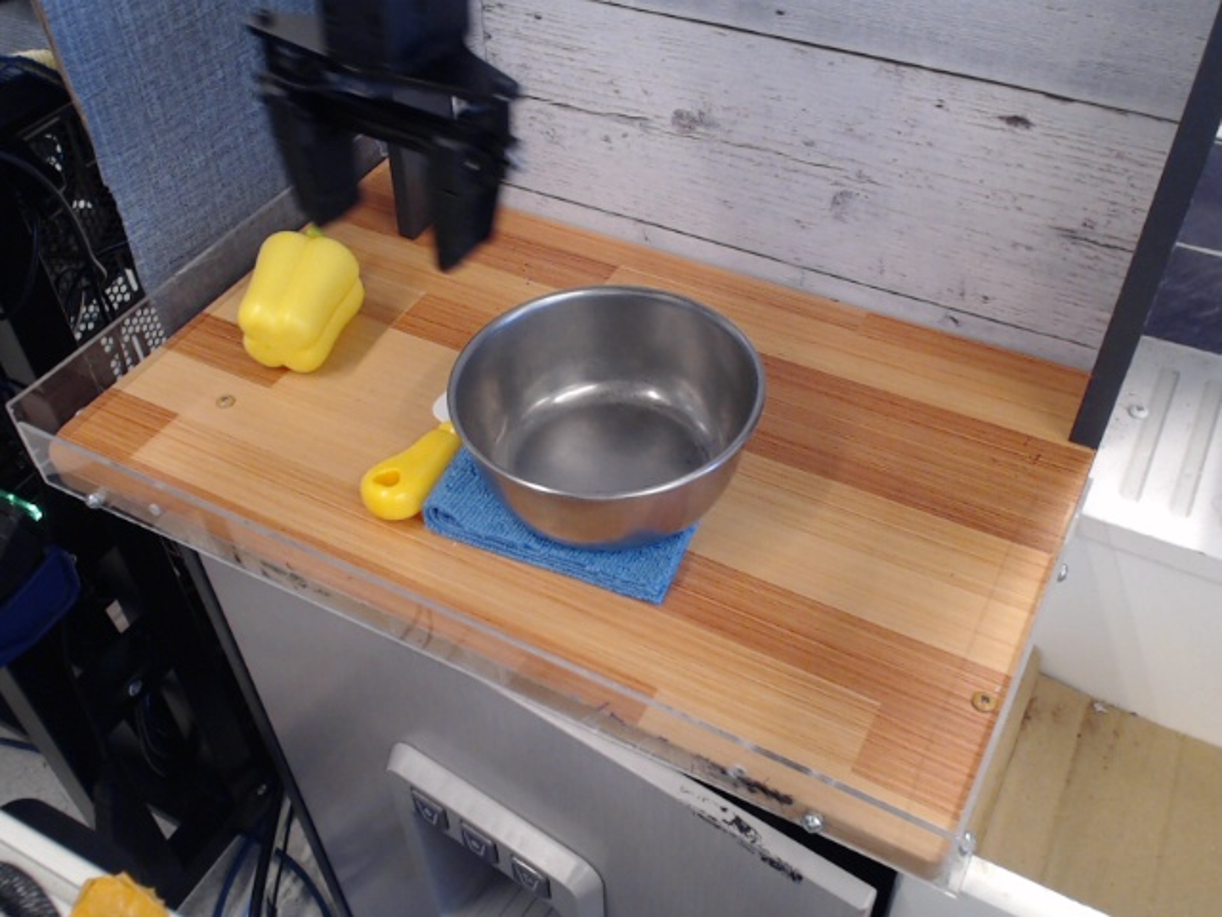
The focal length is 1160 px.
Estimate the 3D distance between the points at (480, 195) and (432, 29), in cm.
5.6
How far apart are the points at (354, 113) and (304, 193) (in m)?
0.04
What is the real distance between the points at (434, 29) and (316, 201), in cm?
7.8
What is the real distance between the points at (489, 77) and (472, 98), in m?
0.01
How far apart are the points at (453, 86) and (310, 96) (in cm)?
6.3
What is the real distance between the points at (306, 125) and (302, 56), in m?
0.03
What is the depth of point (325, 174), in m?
0.41
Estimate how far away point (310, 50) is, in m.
0.37
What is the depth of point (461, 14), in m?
0.38
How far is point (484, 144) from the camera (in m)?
0.37
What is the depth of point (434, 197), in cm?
37.8
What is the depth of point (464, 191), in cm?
37.2
